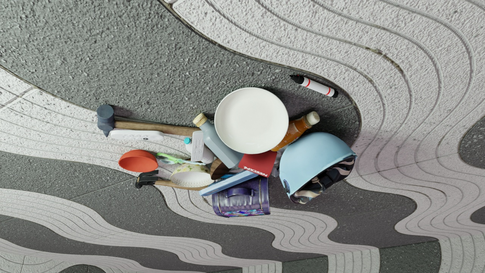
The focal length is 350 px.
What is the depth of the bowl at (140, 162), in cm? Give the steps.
Opposite edges: (118, 161), (157, 163)
Real span across the view ~ 12.5 cm
Span in pixels = sqrt((157 - 118)**2 + (163 - 161)**2) = 39 px
Depth = focal length * real span / span in pixels = 350 * 12.5 / 39 = 112.2 cm
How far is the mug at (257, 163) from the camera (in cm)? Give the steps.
Opposite edges: (243, 155), (273, 165)
Real span across the view ~ 9.8 cm
Span in pixels = sqrt((273 - 243)**2 + (165 - 155)**2) = 32 px
Depth = focal length * real span / span in pixels = 350 * 9.8 / 32 = 107.2 cm
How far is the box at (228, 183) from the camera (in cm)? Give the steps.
Opposite edges: (199, 194), (254, 172)
Real span across the view ~ 19.8 cm
Span in pixels = sqrt((254 - 199)**2 + (194 - 172)**2) = 59 px
Depth = focal length * real span / span in pixels = 350 * 19.8 / 59 = 117.5 cm
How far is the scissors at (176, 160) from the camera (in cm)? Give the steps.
Opposite edges: (157, 153), (205, 165)
Real span across the view ~ 15.6 cm
Span in pixels = sqrt((205 - 157)**2 + (165 - 153)**2) = 49 px
Depth = focal length * real span / span in pixels = 350 * 15.6 / 49 = 111.4 cm
